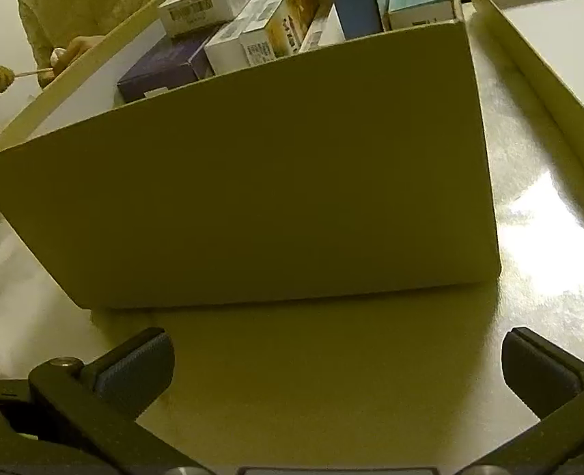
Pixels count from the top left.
**Question:** Estimate how far pixel 479,275 lies from pixel 275,33 in the physical scene.
Options: 20.3 centimeters | 43.8 centimeters
**Answer:** 20.3 centimeters

**Question:** How far is pixel 506,197 from where the picture was taken?
Options: 14.8 centimeters | 24.4 centimeters
**Answer:** 24.4 centimeters

**Question:** Is it the case that pixel 328,306 is closer to the camera than pixel 404,223?
Options: Yes | No
**Answer:** No

**Question:** depth from camera for pixel 479,275
Options: 9.3 centimeters | 20.2 centimeters
**Answer:** 20.2 centimeters

**Question:** depth from camera for pixel 280,363
Options: 6.9 centimeters | 21.8 centimeters | 12.3 centimeters
**Answer:** 21.8 centimeters

